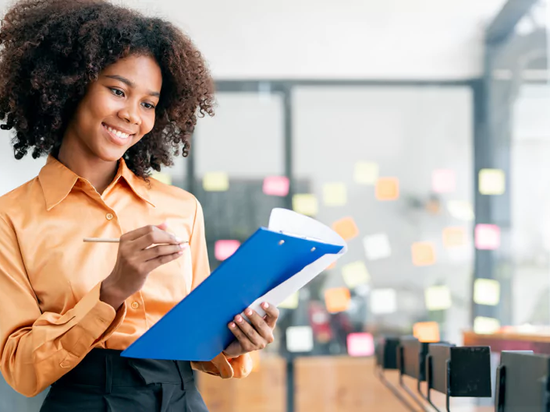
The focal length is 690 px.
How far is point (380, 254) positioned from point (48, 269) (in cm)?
312

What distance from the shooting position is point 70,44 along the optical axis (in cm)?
148

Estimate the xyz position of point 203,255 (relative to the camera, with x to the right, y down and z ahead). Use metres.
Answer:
(-0.17, 0.12, 1.60)

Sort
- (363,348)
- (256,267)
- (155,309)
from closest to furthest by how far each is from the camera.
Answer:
(256,267) → (155,309) → (363,348)

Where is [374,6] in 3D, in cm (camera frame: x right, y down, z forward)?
(62, -125, 436)

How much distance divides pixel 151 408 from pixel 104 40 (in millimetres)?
759

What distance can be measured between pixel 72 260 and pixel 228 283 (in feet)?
1.21

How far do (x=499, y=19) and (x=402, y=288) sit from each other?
5.77ft

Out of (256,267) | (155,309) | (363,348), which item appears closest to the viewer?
(256,267)

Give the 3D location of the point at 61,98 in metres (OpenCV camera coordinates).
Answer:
(-0.46, -0.23, 1.48)

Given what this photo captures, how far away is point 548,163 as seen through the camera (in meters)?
4.25

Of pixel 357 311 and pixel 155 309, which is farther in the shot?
pixel 357 311

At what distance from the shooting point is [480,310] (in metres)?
4.28

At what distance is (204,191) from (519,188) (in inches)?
76.4

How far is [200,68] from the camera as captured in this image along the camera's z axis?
65.5 inches

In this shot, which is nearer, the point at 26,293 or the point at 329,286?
the point at 26,293

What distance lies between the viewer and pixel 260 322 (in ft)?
4.31

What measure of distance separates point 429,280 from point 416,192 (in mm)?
545

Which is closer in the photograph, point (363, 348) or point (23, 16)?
point (23, 16)

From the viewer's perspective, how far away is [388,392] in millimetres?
4164

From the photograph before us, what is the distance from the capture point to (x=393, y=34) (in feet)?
14.2

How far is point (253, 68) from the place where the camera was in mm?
4256

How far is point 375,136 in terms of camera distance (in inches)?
169
